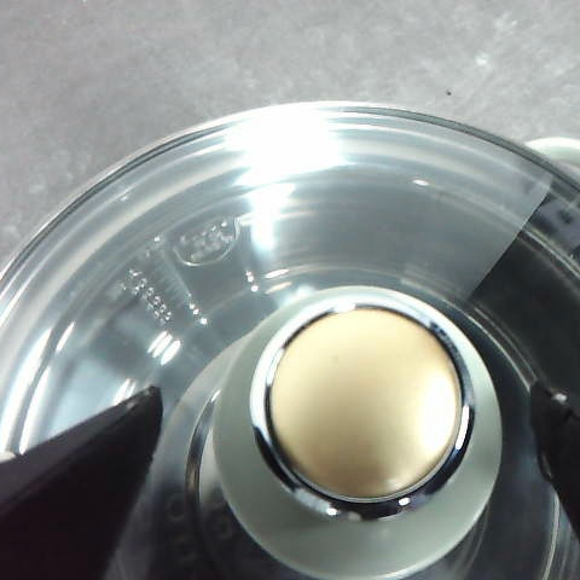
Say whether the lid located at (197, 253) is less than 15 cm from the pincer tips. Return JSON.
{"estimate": true}
